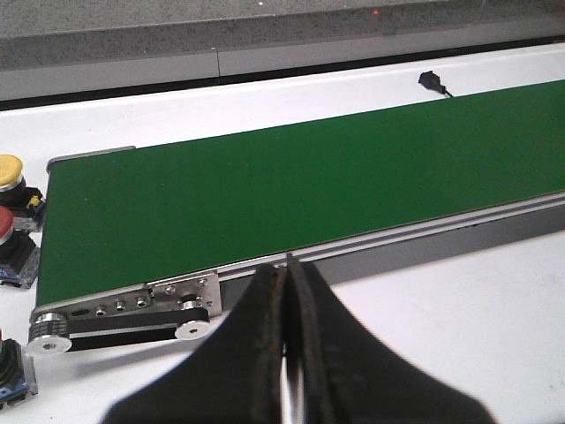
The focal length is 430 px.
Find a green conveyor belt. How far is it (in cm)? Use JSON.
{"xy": [146, 214], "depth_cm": 36.3}
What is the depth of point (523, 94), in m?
0.485
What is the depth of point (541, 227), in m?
0.434
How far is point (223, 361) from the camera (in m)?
0.071
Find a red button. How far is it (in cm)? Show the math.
Location: (6, 216)
Endpoints: (7, 208), (7, 233)
Size in the image = 233 - 208 = 25 px
Physical size: about 2.2 cm
Distance from the camera = focal length * physical size / size in the image = 430 * 2.2 / 25 = 37.8 cm
